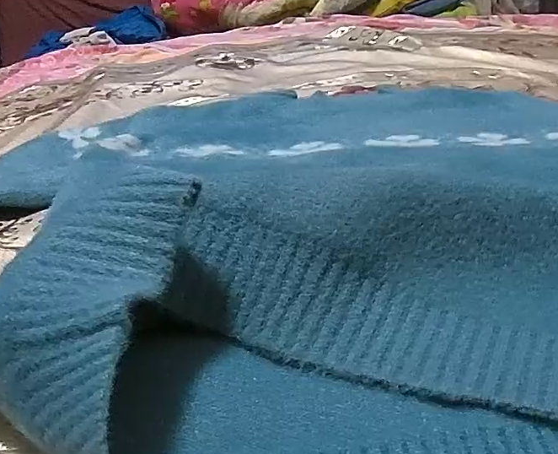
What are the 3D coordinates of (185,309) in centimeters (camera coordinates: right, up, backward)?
(-4.2, -3.6, -27.7)

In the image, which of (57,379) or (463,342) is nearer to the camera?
(57,379)

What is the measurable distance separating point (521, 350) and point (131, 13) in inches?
84.98

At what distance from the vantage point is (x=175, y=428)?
0.744 ft

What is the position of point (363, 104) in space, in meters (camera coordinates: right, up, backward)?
(0.079, 0.121, -0.601)

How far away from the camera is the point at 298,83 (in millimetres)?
776

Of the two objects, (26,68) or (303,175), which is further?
(26,68)

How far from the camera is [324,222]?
27.7 cm

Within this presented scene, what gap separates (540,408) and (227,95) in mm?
599

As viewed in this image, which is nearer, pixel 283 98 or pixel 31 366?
pixel 31 366

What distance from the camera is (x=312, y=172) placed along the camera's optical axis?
0.982ft

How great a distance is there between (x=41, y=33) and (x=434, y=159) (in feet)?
7.397

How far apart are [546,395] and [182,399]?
142 millimetres

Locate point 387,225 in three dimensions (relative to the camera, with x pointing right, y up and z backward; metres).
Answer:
(0.048, 0.001, -0.281)

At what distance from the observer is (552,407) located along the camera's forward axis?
20.8cm

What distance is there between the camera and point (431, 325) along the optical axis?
0.259 m

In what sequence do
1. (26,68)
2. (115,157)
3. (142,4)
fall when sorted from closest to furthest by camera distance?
(115,157), (26,68), (142,4)

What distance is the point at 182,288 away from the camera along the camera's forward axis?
0.913 ft

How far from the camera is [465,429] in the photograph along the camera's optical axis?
0.694 feet

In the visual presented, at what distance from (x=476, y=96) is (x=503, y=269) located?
0.350 m

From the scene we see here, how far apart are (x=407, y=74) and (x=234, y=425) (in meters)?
0.633

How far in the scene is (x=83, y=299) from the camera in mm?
220

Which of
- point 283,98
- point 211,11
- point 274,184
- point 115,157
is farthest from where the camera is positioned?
point 211,11
